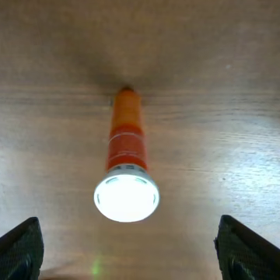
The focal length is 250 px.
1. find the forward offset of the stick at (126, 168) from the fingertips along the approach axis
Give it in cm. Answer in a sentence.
The approach depth from the fingertips to the stick at (126, 168) is about 4.5 centimeters.
